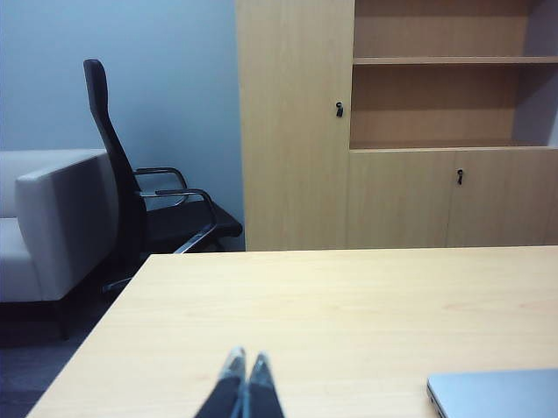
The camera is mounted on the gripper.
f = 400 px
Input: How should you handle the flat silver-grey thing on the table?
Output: Gently, keeping it level
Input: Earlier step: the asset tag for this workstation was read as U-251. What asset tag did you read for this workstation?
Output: The asset tag I read was U-251.
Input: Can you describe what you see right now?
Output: I see a light wood table with a flat silver-grey object at its edge, with a black office chair, a pale sofa and a wooden cabinet against a blue wall behind it.
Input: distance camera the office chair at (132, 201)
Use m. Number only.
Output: 1.75
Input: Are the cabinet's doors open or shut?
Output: The cabinet's doors are shut.
